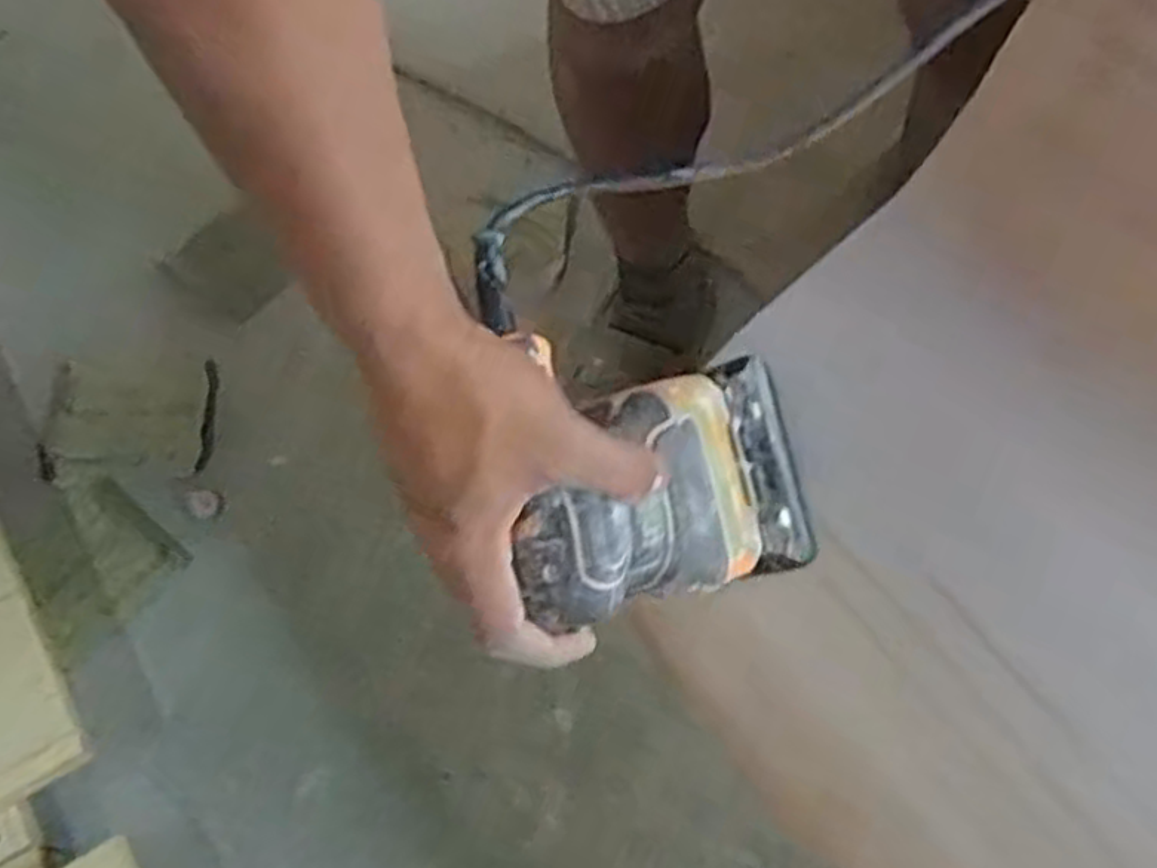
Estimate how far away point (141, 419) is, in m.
0.91
